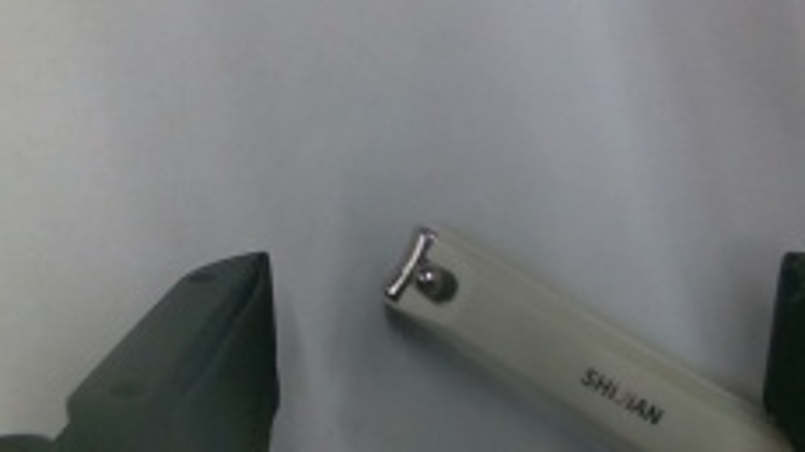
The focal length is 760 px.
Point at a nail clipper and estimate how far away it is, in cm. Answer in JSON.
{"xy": [607, 394], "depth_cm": 10.1}
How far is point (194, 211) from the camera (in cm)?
11.7
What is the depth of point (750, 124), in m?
0.108
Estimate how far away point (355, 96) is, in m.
0.114
